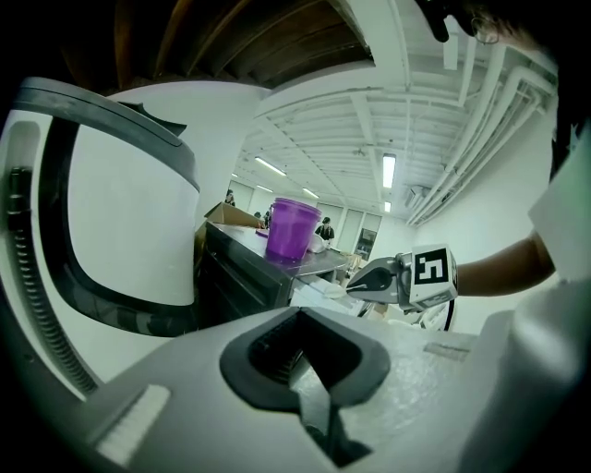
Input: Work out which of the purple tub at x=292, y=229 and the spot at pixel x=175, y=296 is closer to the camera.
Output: The spot at pixel x=175, y=296 is closest.
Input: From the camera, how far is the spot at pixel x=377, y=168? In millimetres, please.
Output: Around 2274 mm.
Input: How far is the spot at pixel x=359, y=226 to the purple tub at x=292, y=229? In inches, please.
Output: ~178.3 in
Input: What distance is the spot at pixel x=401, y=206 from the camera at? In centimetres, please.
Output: The camera is 378.7 cm from the spot at pixel x=401, y=206.
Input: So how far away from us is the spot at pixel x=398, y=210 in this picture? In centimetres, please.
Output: That's 402.4 cm.
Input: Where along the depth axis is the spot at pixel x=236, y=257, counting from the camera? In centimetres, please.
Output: It's 39.6 cm away.
